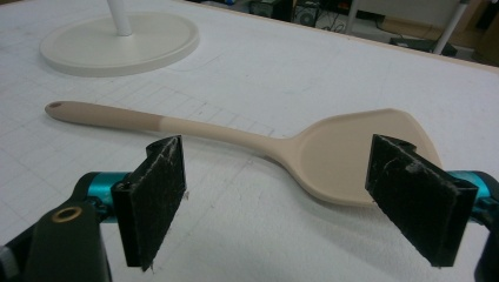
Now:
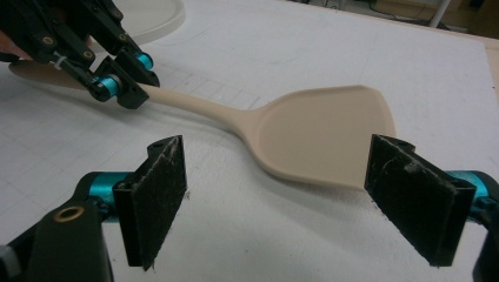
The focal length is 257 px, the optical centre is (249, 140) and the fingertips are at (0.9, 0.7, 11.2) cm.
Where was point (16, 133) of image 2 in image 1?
[32, 162]
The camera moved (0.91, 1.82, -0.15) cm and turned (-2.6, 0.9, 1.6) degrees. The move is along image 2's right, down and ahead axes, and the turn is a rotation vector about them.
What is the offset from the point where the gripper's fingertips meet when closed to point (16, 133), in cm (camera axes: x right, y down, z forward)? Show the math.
Same point in image 1: (32, 162)
Lens distortion: small
Without the rotation = (32, 162) rotated by (2.6, -0.9, -1.6) degrees = (26, 157)
Shift in y = 157 - 133 = 24 px
Pixels from centre = 157 - 140 = 17 px
Depth = (focal length * move down - pixels from centre * move ahead) / shift = (257 * 1.82 - 17 * (-0.15)) / 24 = (467.74 - (-2.55)) / 24 = 470.29 / 24 = 19.6 cm
Right of the camera = (x - centre x) * depth / focal length = (16 - 249) * 19.6 / 257 = -17.8 cm
Down from the camera = (y - centre y) * depth / focal length = (133 - 140) * 19.6 / 257 = -0.5 cm
From the fingertips = (right, down, depth) - fingertips = (-17.8, -0.5, 19.6) - (0.9, 0.7, 11.2) = (-18.7, -1.2, 8.4) cm
Would closing now pinch that exact spot? no
